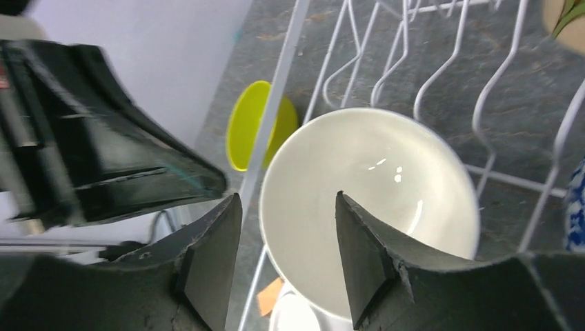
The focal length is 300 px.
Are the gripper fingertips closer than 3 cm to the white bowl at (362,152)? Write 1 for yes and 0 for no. 0
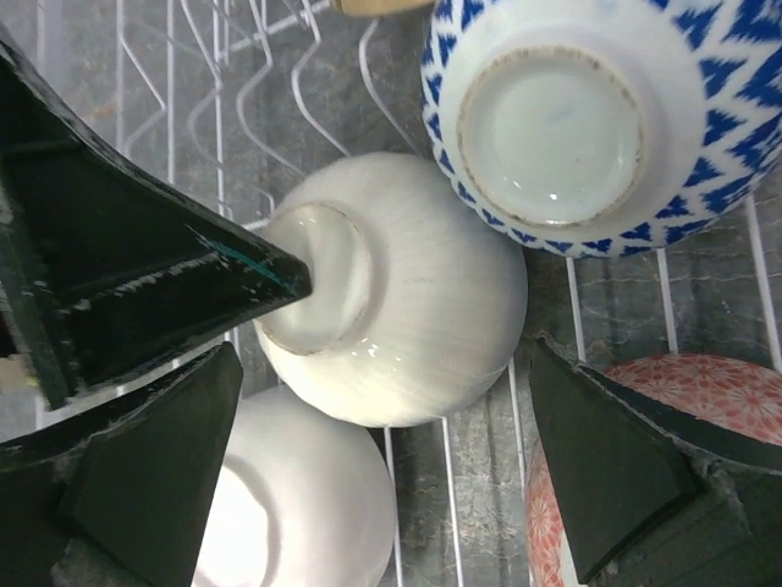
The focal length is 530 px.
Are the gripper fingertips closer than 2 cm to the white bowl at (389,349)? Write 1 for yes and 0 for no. 0
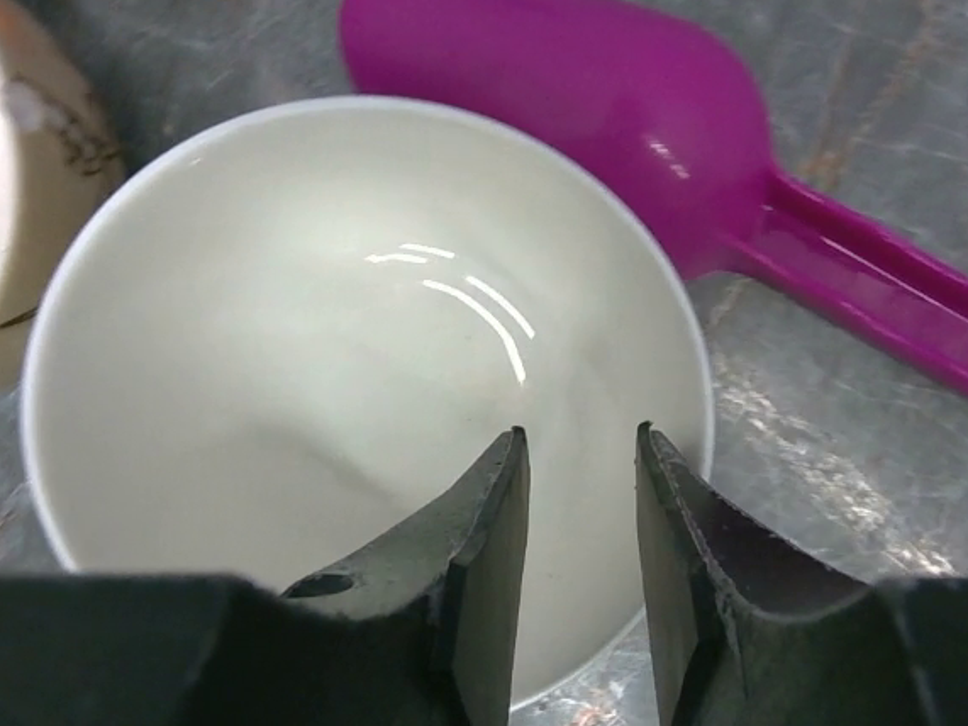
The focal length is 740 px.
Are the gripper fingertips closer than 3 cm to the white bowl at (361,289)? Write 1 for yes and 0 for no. 0
